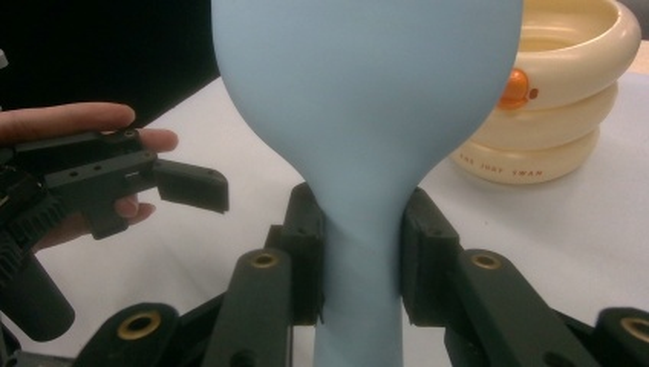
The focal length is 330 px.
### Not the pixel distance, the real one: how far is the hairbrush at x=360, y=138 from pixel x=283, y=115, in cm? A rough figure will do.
~2 cm.

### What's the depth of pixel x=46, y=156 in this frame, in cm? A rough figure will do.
~16 cm.

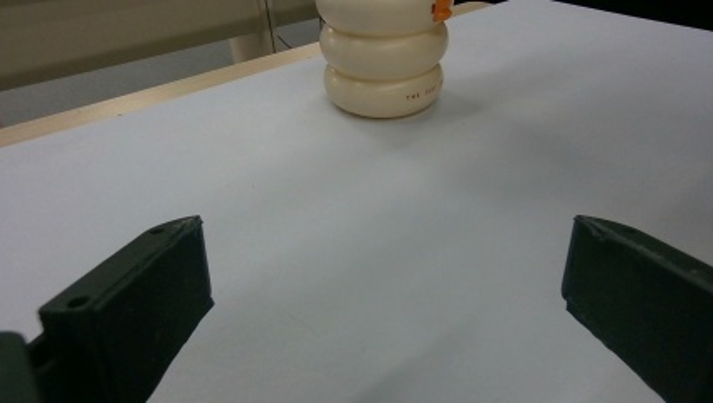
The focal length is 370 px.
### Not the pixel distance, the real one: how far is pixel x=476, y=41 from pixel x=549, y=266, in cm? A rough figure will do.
~33 cm.

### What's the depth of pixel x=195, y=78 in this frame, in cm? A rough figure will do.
~43 cm.

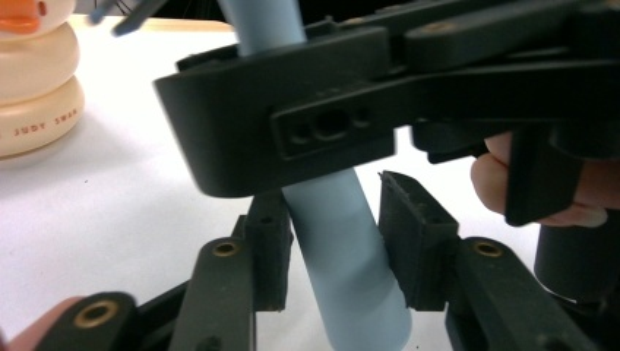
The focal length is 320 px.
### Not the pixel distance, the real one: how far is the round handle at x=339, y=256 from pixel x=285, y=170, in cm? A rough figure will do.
~3 cm.

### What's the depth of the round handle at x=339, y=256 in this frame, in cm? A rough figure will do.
~8 cm.

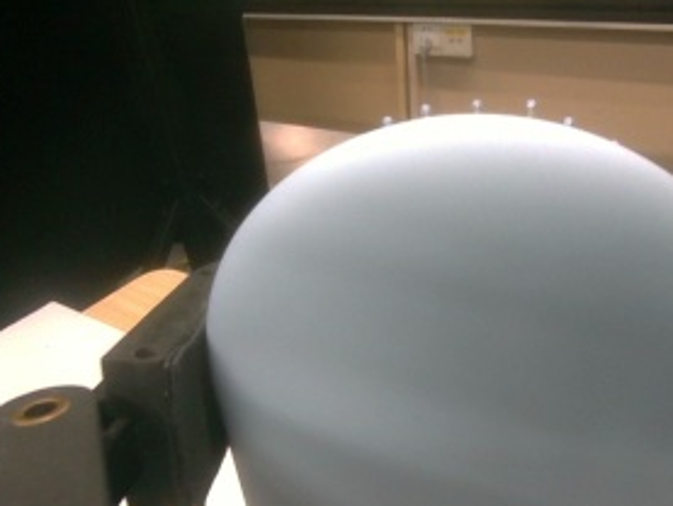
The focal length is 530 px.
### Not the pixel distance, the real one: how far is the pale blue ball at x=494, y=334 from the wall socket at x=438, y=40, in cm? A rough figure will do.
~156 cm.

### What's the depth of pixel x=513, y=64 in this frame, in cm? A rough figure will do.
~142 cm.

